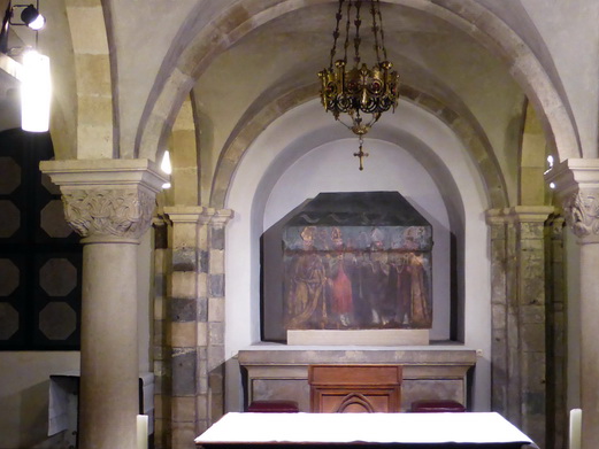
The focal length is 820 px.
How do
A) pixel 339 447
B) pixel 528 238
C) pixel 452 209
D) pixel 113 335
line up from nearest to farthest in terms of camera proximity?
pixel 339 447
pixel 113 335
pixel 528 238
pixel 452 209

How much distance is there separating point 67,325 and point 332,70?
6608 millimetres

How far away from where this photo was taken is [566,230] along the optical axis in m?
9.93

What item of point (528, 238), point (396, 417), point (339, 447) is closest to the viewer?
point (339, 447)

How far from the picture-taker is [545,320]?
31.4ft

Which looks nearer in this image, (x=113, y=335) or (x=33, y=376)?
(x=113, y=335)

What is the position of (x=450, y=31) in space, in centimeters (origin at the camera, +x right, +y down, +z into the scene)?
(165, -210, 901)

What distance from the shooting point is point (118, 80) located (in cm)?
626

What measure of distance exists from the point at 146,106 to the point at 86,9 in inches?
30.5

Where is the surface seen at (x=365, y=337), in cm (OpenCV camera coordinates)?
(82, 141, 1020)

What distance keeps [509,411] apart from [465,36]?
439cm

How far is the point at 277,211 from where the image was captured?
39.8 ft

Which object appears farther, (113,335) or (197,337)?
(197,337)

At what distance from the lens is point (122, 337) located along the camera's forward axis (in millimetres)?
6193

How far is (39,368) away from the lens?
10.4 meters

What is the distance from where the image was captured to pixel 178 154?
9.82 meters

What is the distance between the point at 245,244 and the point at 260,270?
822 mm

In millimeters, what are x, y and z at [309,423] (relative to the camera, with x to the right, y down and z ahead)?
(61, 1150, 4725)

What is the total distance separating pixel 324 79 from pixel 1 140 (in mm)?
6809

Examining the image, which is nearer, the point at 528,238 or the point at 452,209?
the point at 528,238

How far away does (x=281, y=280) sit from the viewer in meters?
11.5

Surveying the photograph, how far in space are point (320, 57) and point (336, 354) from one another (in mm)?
3458

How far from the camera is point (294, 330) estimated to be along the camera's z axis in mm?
10453
